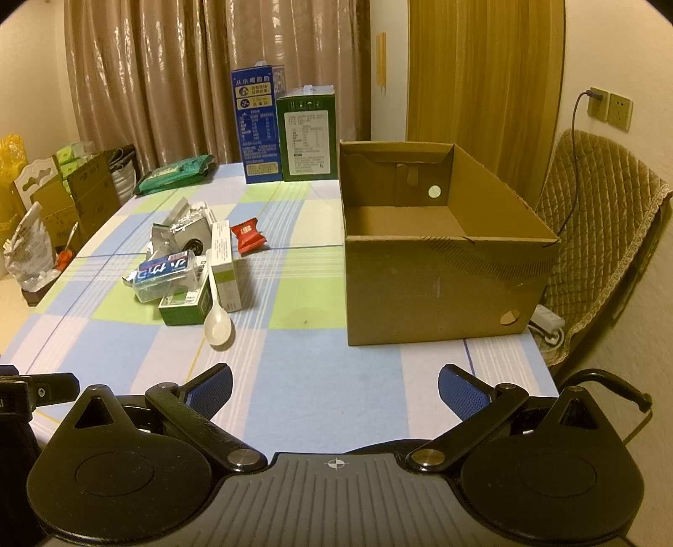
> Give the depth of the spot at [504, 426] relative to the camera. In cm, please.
6.8 cm.
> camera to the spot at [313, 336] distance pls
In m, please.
0.336 m.
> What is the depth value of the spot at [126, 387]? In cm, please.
27.7 cm.
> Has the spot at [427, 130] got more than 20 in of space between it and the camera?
Yes.
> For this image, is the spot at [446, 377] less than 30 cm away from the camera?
Yes.
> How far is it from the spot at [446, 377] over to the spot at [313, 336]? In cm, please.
22.5 cm.
